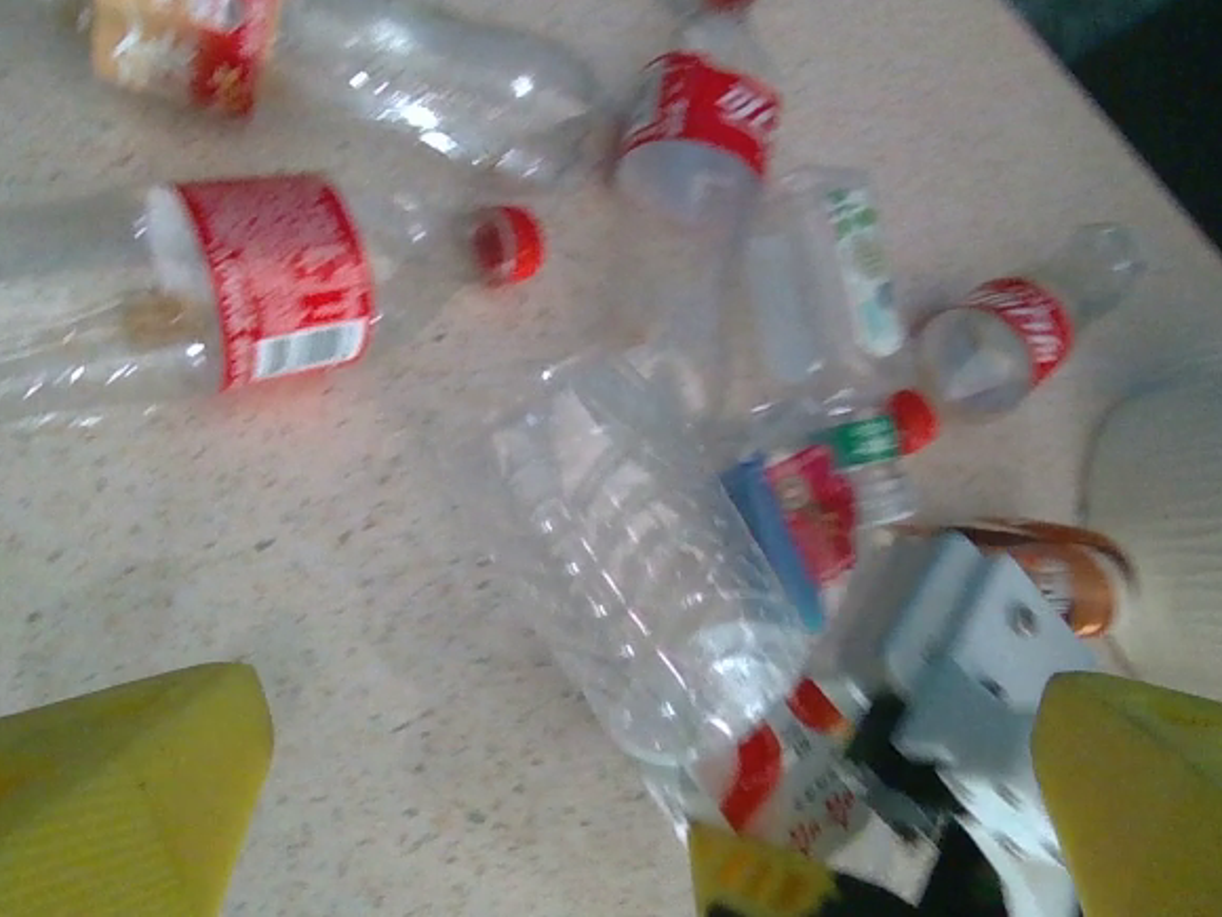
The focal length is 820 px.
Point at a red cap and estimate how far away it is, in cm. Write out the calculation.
Position in the image: (506, 241)
Edge pixels: (507, 207), (507, 283)
Span in pixels = 283 − 207 = 76 px
True span ≈ 2.8 cm
Distance = focal length × true span / span in pixels = 820 × 2.8 / 76 = 30.2 cm
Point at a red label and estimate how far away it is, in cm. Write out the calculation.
Position in the image: (291, 279)
Edge pixels: (262, 179), (305, 370)
Span in pixels = √((305 − 262)² + (370 − 179)²) = 196 px
True span ≈ 5.8 cm
Distance = focal length × true span / span in pixels = 820 × 5.8 / 196 = 24.3 cm
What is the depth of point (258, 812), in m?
0.25
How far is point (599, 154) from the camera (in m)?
0.37
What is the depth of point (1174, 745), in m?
0.07
